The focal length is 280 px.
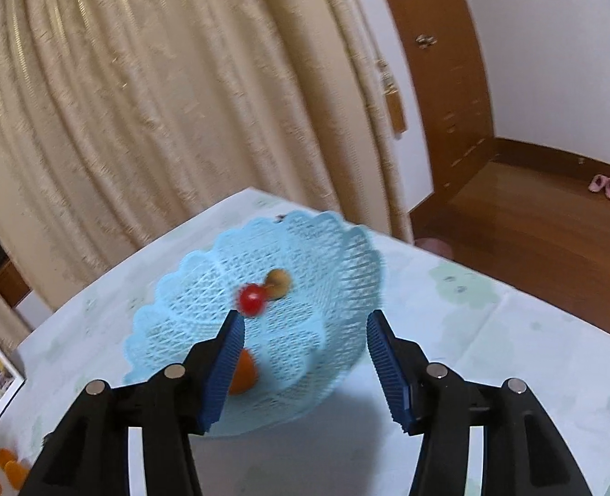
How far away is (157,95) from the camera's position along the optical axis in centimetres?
58.3

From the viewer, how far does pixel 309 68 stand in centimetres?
70.8

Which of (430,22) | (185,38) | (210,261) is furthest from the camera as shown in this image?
(430,22)

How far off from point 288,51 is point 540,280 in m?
1.338

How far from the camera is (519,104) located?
1420 mm

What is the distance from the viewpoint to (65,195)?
51.3 centimetres

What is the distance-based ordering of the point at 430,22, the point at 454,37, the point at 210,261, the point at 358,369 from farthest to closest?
the point at 454,37
the point at 430,22
the point at 210,261
the point at 358,369

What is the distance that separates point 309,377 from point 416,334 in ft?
0.264

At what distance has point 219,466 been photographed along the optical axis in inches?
5.59

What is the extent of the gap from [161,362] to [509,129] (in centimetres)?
243.2

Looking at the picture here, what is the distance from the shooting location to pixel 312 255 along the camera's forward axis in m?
0.257

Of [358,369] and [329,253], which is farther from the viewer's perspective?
[329,253]

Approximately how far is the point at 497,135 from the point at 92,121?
2.478 m

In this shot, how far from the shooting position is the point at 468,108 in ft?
4.738

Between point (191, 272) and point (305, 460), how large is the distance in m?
0.205

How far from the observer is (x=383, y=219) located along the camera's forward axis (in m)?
0.995

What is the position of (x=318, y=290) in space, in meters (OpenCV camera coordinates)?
(0.012, 0.037, 0.244)

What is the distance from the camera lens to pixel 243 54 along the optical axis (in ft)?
2.031

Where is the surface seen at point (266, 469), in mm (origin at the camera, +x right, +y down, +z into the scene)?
(-24, 137, 135)

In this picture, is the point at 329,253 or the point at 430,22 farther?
the point at 430,22

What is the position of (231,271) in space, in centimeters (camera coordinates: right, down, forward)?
(-7.5, 2.4, 28.3)

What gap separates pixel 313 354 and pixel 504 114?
2325mm

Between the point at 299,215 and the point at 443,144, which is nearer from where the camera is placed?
the point at 299,215
